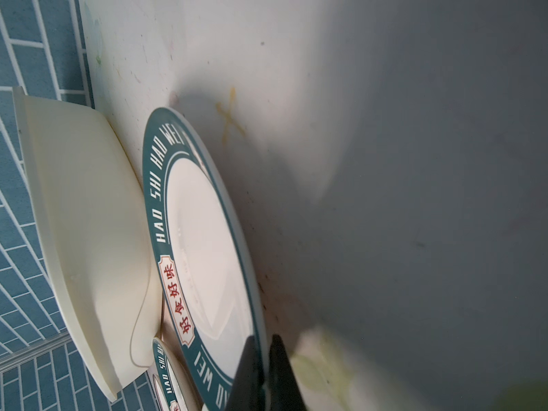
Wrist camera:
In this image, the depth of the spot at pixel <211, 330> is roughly 169 millimetres.
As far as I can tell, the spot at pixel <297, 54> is 78 millimetres from the camera.
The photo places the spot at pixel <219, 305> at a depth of 153 millimetres.
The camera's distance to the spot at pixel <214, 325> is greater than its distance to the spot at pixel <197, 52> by 43 millimetres.
